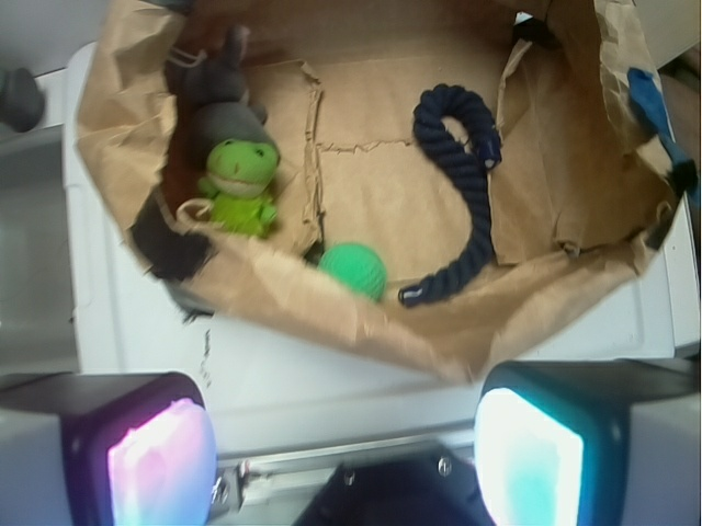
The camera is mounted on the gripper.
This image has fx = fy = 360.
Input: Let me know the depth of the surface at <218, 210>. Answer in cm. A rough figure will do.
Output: 20 cm
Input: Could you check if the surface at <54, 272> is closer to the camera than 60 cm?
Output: yes
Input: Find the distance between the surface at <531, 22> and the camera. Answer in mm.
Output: 214 mm
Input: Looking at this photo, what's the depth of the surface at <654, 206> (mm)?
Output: 132 mm
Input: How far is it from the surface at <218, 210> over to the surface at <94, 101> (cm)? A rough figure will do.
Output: 8 cm
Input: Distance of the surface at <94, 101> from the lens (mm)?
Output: 140 mm
